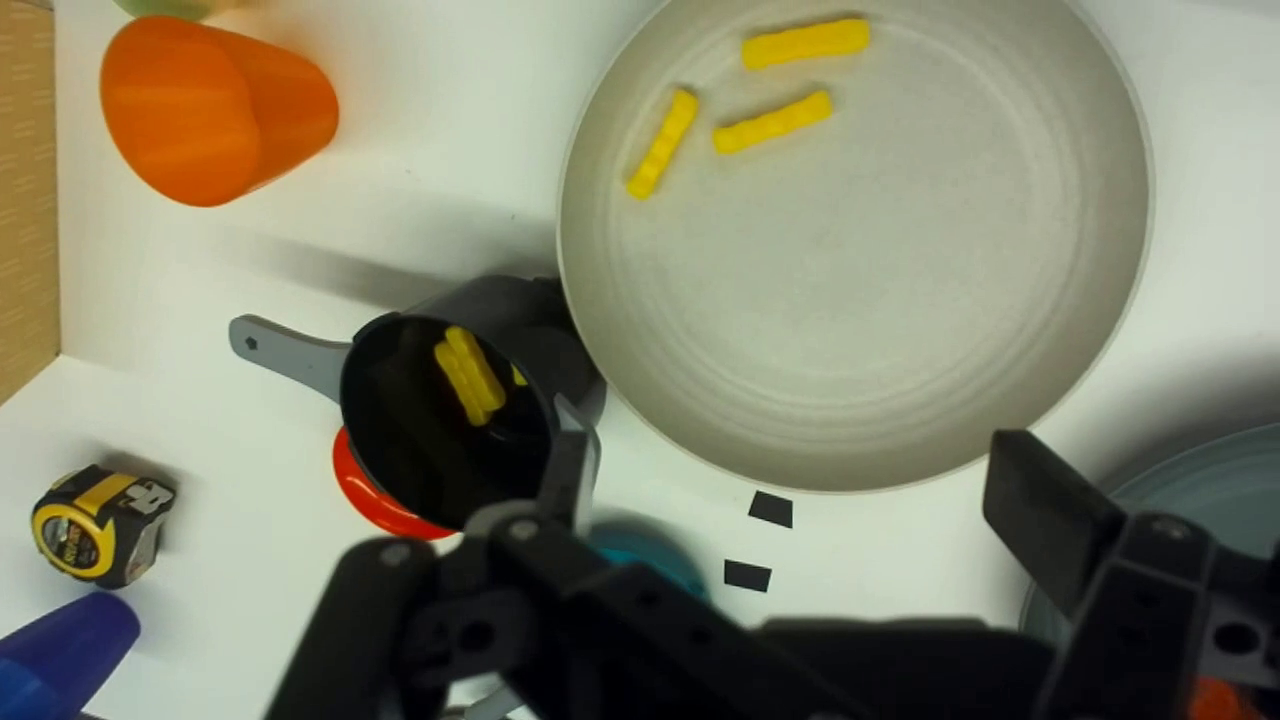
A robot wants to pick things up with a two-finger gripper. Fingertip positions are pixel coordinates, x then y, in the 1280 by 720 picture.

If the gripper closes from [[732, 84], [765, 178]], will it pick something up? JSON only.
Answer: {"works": true}

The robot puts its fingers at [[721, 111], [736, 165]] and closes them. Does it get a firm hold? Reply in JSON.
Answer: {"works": true}

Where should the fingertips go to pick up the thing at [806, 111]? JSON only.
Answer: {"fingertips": [[761, 87], [783, 159]]}

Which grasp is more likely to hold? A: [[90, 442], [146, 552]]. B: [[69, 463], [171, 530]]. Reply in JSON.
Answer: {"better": "B", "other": "finger_hits_object"}

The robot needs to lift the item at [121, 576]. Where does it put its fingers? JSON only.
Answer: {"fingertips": [[62, 470], [175, 527]]}

